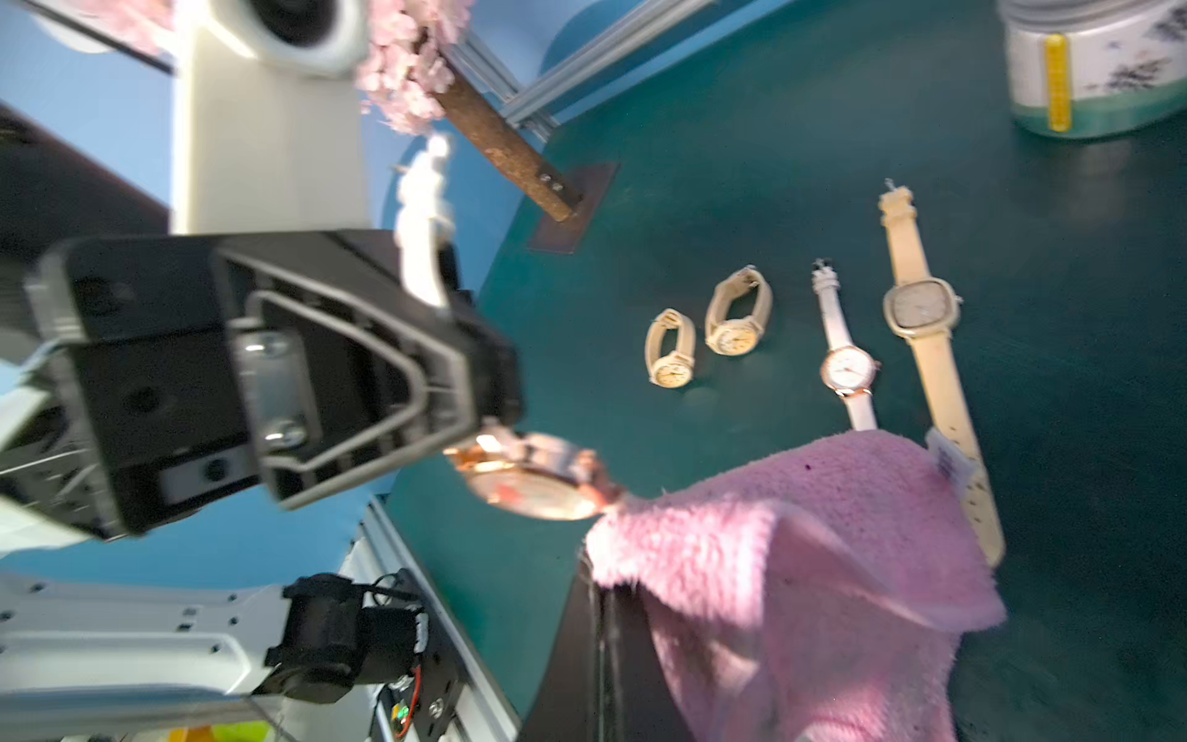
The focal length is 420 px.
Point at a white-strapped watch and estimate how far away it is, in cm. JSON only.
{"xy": [731, 336], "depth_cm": 32.3}
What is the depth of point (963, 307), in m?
0.248
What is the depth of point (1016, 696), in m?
0.177
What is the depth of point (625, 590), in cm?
8.5
